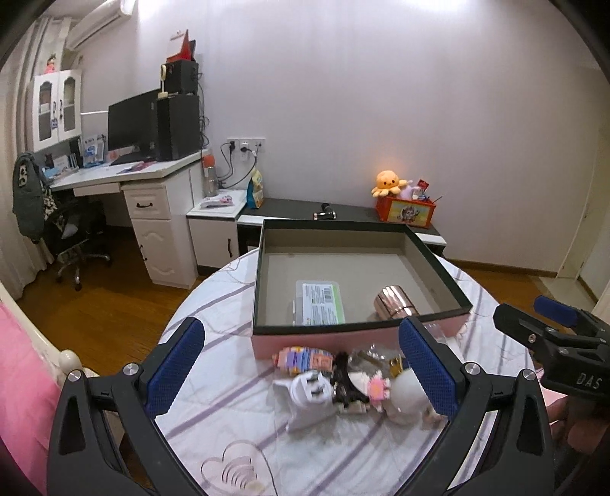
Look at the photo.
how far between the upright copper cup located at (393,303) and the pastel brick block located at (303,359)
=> Straight line: 14.1 cm.
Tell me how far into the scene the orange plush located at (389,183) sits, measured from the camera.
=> Somewhere near 121.6 cm.
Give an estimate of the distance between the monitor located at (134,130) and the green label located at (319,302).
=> It comes to 164.2 cm.
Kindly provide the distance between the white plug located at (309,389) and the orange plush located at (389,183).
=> Roughly 125.7 cm in a straight line.
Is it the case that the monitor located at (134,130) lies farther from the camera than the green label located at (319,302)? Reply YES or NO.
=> YES.
